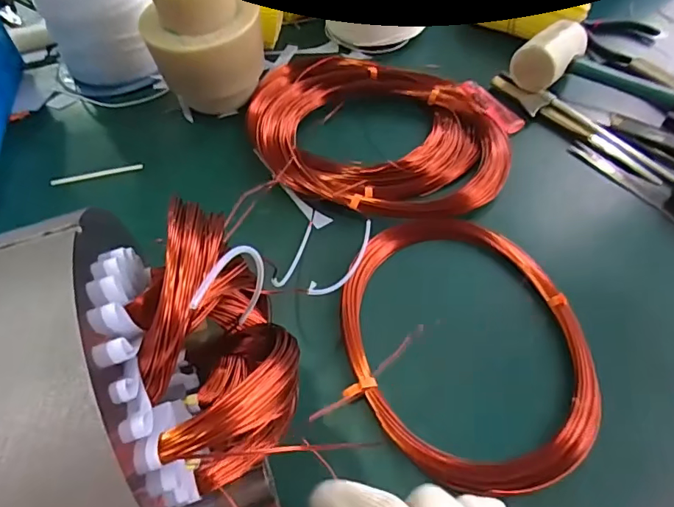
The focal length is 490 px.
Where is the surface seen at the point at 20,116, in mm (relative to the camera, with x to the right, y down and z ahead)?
(-344, -148, 536)

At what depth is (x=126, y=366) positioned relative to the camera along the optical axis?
0.19m

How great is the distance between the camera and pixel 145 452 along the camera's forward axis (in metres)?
0.18

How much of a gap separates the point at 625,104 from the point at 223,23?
0.41 metres

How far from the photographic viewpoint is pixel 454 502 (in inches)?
8.87

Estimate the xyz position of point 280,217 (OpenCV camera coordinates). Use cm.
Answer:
(-4.9, -3.1, 42.6)

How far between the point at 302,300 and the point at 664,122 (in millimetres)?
388

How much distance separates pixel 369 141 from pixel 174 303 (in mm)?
370

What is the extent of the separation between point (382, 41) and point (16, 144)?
0.41 m

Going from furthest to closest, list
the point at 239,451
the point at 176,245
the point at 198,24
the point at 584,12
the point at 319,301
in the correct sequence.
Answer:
the point at 584,12, the point at 198,24, the point at 319,301, the point at 239,451, the point at 176,245

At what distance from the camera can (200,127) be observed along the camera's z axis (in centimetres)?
51.6

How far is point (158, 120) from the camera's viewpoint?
0.53m

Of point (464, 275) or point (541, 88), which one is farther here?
point (541, 88)

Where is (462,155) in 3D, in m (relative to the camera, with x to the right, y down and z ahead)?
(0.116, -0.090, 0.456)

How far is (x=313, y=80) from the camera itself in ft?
1.58

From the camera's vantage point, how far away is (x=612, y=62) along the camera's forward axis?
0.56 meters

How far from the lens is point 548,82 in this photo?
47.5 centimetres

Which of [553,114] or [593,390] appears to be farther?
[553,114]

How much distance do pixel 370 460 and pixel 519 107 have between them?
0.36 metres

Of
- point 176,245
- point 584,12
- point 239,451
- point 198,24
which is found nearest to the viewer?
point 176,245

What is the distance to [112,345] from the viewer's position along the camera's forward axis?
0.17 meters

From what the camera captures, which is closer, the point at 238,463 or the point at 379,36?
the point at 238,463

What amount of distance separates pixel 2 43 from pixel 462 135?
0.51 m
